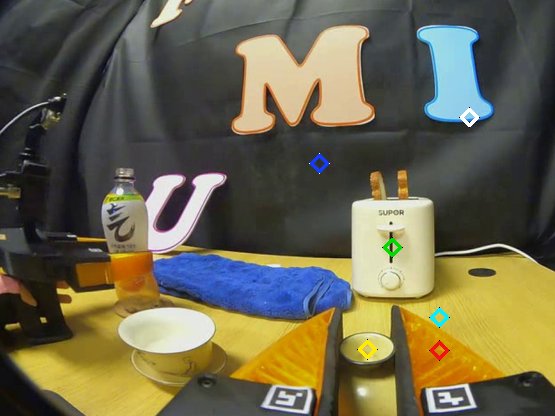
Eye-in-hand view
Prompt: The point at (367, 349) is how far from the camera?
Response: 113 millimetres or so.

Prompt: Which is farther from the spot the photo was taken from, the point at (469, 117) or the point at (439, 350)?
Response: I'd go with the point at (469, 117).

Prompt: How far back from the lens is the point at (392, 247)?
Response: 382 millimetres or so.

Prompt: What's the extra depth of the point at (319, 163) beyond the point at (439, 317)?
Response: About 405 millimetres.

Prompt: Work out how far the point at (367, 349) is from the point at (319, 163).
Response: It comes to 634 millimetres.

